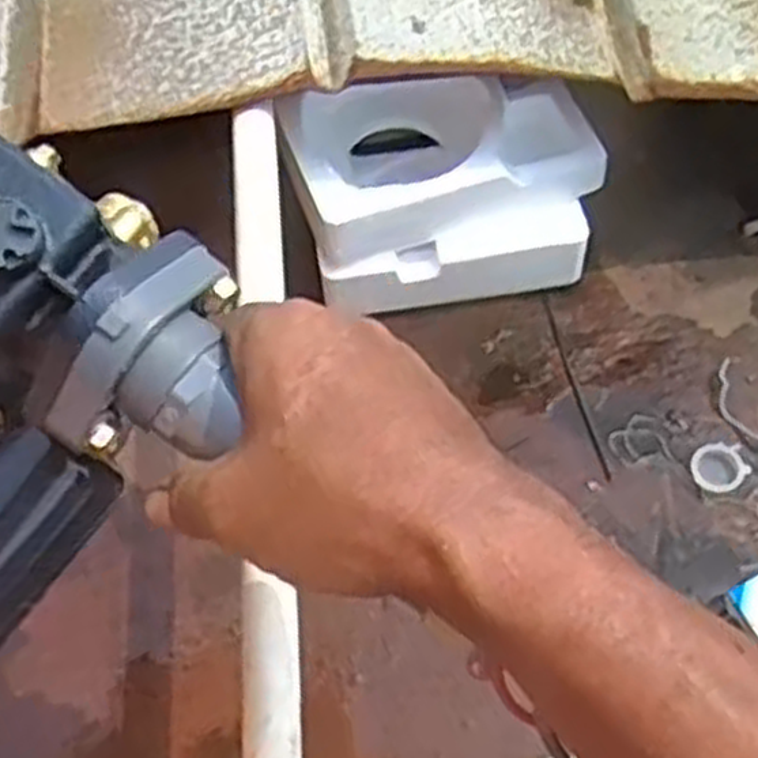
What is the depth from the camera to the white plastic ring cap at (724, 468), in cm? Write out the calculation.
Edges: (689, 468), (752, 468)
Real span across the line of sight ≈ 4.4 cm
Apparent span = 752 − 689 = 63 px
Focal length ≈ 1070 px
Depth = focal length × real span ÷ apparent span = 1070 × 4.4 ÷ 63 = 74.7 cm
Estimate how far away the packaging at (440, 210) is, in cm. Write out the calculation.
Edges: (283, 155), (608, 158)
Real span across the line of sight ≈ 24.7 cm
Apparent span = √((608 − 283)² + (158 − 155)²) = 325 px
Depth = focal length × real span ÷ apparent span = 1070 × 24.7 ÷ 325 = 81.3 cm
